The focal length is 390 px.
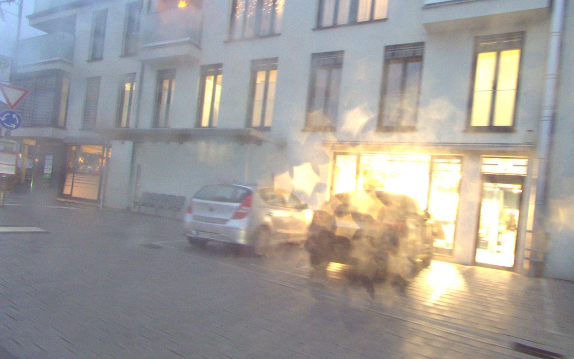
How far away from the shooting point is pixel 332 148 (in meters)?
12.2

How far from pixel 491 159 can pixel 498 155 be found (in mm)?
263

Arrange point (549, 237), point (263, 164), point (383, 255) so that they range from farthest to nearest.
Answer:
point (263, 164)
point (549, 237)
point (383, 255)

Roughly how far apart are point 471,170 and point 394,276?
521 cm

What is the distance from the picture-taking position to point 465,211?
32.1 ft

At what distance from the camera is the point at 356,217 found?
6.14 metres

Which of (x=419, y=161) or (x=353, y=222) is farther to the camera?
(x=419, y=161)

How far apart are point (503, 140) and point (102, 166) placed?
16644mm

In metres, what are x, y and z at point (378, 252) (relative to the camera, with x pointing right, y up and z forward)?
(1.44, -1.09, 5.94)

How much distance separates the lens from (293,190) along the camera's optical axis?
1275cm

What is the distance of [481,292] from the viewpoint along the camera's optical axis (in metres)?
6.27

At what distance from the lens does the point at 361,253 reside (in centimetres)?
599

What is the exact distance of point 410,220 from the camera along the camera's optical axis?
5.89 m

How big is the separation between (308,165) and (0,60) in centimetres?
1001

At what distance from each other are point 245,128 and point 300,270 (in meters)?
8.51

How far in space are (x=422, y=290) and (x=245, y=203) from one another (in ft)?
12.1

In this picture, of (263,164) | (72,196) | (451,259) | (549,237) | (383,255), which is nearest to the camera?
(383,255)

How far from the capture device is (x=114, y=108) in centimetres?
1846

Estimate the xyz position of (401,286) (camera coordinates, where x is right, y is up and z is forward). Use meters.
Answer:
(1.92, -1.72, 6.26)

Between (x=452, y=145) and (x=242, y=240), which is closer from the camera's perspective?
(x=242, y=240)

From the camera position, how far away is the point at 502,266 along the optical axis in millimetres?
9307

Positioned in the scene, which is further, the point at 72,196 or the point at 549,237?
the point at 72,196

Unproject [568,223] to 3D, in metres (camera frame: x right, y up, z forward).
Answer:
(6.55, -0.98, 8.52)
